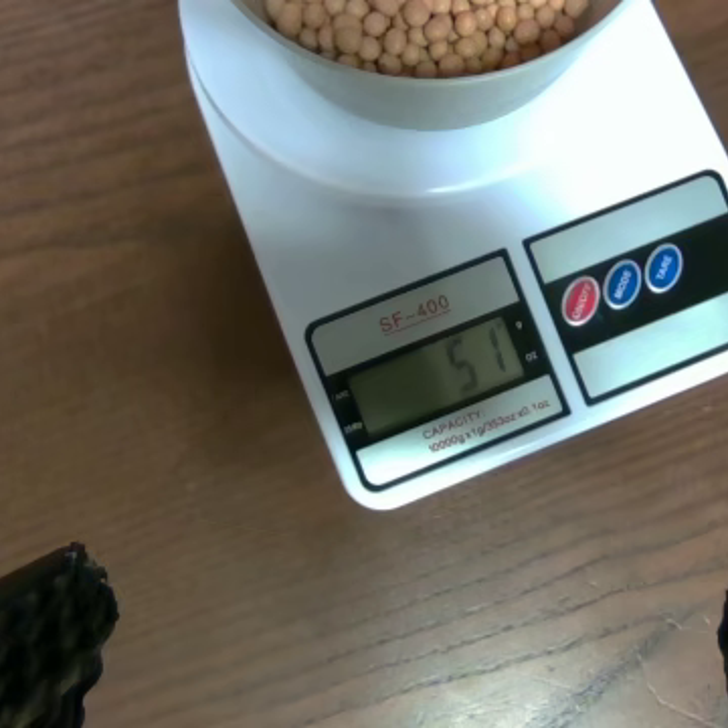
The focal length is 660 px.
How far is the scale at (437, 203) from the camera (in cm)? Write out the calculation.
True size ≈ 15.1 cm
Edge pixels: (259, 266), (694, 90)
Size in the image = √((694 − 259)² + (266 − 90)²) = 469 px
Distance from the camera = focal length × true size ÷ size in the image = 660 × 15.1 ÷ 469 = 21.2 cm
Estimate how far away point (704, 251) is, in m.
0.211
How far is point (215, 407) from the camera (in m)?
0.217
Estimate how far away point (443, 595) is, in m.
0.211
